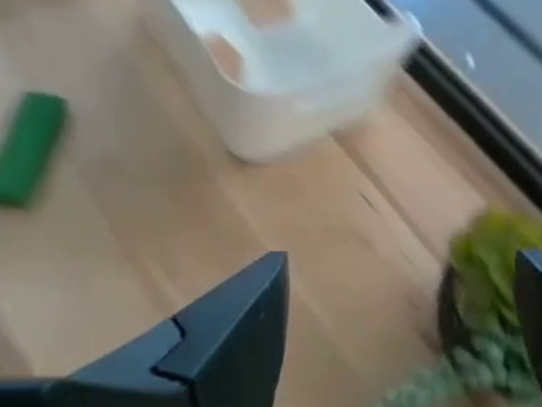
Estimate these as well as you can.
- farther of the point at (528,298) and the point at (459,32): The point at (459,32)
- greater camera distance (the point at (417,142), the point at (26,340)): The point at (417,142)
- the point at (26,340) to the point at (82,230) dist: 0.066 meters
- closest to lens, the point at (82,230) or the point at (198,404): The point at (198,404)
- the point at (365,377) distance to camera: 0.298 meters
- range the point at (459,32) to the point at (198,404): 2.027 meters
